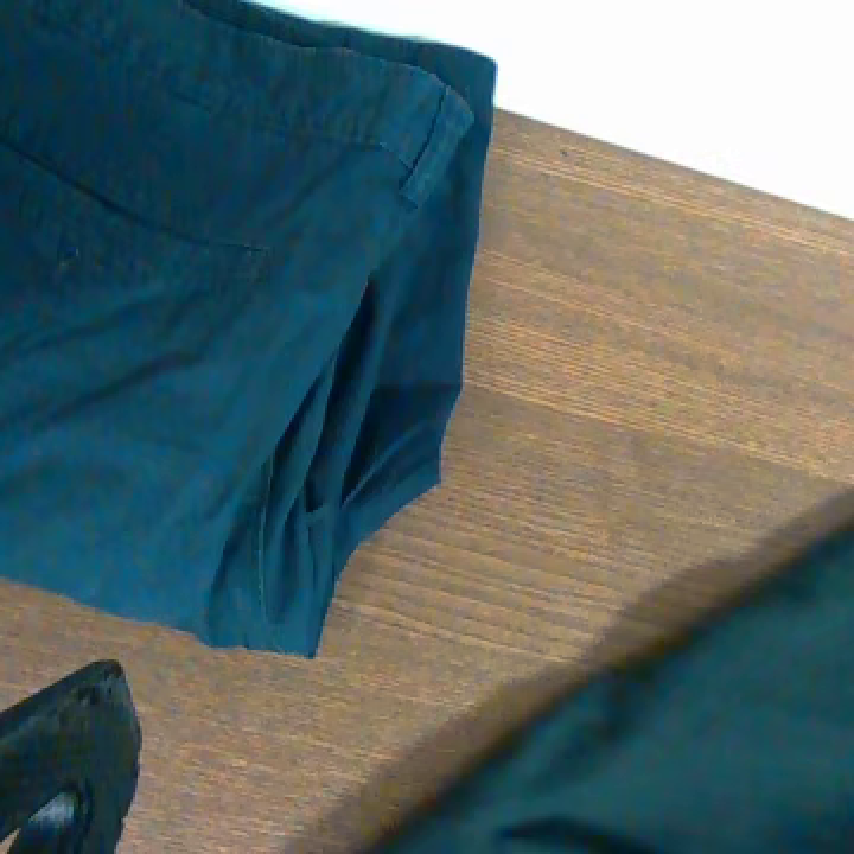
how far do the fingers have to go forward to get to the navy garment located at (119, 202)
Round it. 9 in more.
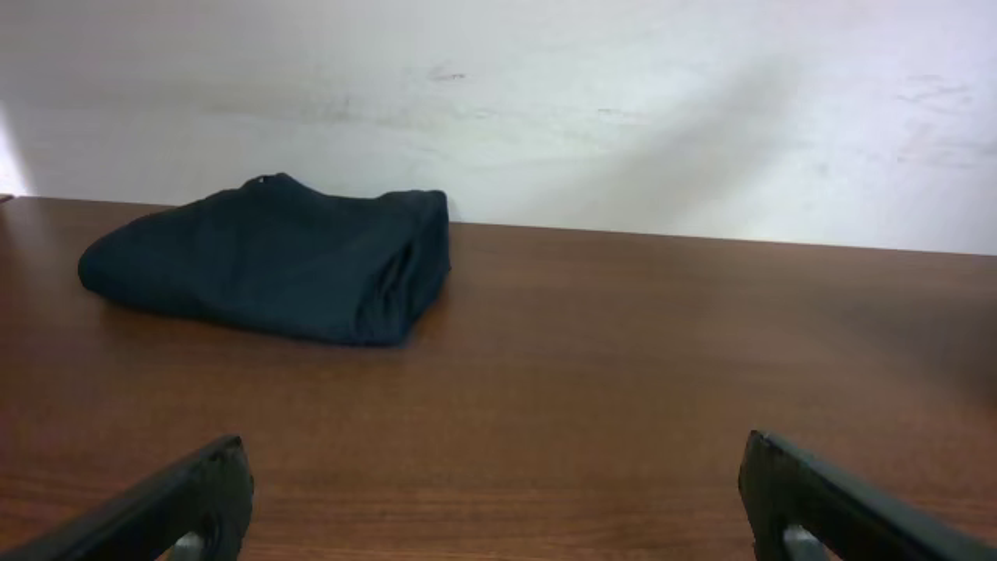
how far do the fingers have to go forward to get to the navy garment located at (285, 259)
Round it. 12 in more.
